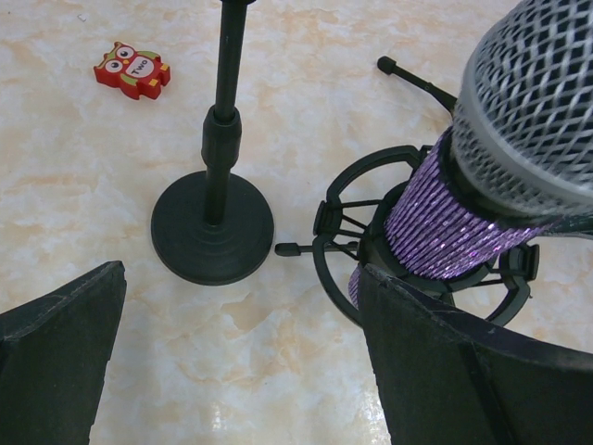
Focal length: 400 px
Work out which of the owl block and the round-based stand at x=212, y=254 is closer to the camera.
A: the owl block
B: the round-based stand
B
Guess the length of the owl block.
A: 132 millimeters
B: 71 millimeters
B
